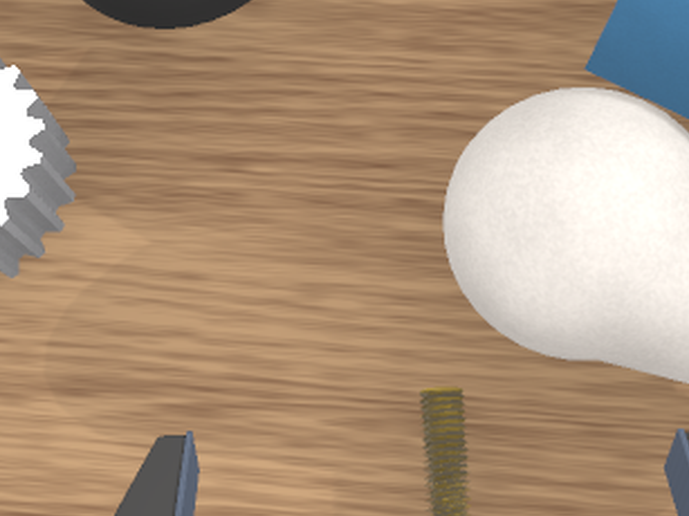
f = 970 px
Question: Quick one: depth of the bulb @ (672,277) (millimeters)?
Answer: Approximately 143 millimeters.

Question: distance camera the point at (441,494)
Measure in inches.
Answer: Somewhere near 6.5 inches.

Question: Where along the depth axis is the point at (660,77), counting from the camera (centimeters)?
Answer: Estimated at 18.3 centimeters.

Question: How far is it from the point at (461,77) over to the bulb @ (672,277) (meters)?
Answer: About 0.069 meters.

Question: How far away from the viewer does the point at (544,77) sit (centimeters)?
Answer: About 19.4 centimeters from the camera.

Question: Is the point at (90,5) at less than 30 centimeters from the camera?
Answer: yep

